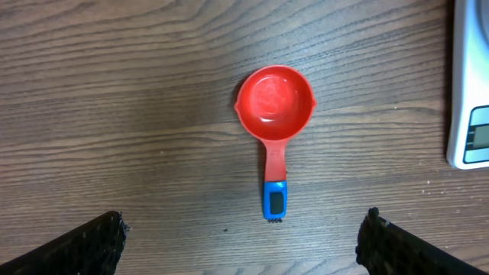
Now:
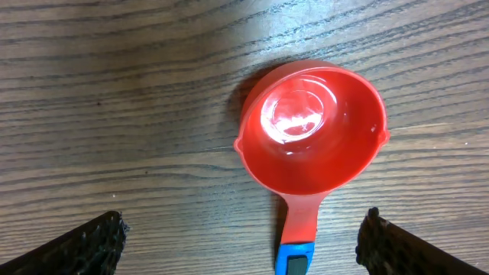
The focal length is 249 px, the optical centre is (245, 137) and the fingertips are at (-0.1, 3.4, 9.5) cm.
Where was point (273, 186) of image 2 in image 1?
[256, 133]
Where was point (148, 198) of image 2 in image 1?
[182, 154]
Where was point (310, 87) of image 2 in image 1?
[277, 82]
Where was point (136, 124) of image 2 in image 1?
[180, 105]
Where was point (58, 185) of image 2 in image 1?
[130, 144]
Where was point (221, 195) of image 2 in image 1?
[228, 153]
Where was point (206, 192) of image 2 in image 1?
[218, 150]
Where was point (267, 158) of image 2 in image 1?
[254, 119]
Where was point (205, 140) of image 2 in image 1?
[219, 115]
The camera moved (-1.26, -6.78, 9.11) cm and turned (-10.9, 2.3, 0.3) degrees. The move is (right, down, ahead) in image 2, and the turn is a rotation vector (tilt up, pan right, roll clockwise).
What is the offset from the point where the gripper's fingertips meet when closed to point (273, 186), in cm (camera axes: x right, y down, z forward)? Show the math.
In image 1: (256, 133)
Lens distortion: small
Without the rotation = (256, 133) rotated by (10.9, -2.3, -0.3) degrees = (246, 85)
Parallax in y = 85 - 186 = -101 px
Pixels from centre = 85 - 137 = -52 px
Depth = (focal length * move down - pixels from centre * move ahead) / parallax = (249 * (-6.78) - (-52) * 9.11) / (-101) = (-1688.22 - (-473.72)) / (-101) = -1214.5 / (-101) = 12.0 cm
Right of the camera = (x - centre x) * depth / focal length = (273 - 245) * 12.0 / 249 = 1.3 cm
Down from the camera = (y - centre y) * depth / focal length = (186 - 137) * 12.0 / 249 = 2.4 cm
Offset = (right, down, depth) - fingertips = (1.3, 2.4, 12.0) - (-0.1, 3.4, 9.5) = (1.4, -1.0, 2.5) cm
If I closed now, would that point be between the fingertips? no
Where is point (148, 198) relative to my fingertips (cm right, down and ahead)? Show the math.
In image 1: (182, 154)
Lens distortion: small
Without the rotation = (182, 154) rotated by (10.9, -2.3, -0.3) degrees = (171, 107)
Parallax in y = 107 - 198 = -91 px
Pixels from centre = 107 - 137 = -30 px
Depth = (focal length * move down - pixels from centre * move ahead) / parallax = (249 * (-6.78) - (-30) * 9.11) / (-91) = (-1688.22 - (-273.3)) / (-91) = -1414.92 / (-91) = 15.5 cm
Right of the camera = (x - centre x) * depth / focal length = (148 - 245) * 15.5 / 249 = -6.0 cm
Down from the camera = (y - centre y) * depth / focal length = (198 - 137) * 15.5 / 249 = 3.8 cm
Offset = (right, down, depth) - fingertips = (-6.0, 3.8, 15.5) - (-0.1, 3.4, 9.5) = (-5.9, 0.4, 6.0) cm
If I closed now, would that point be between the fingertips? no
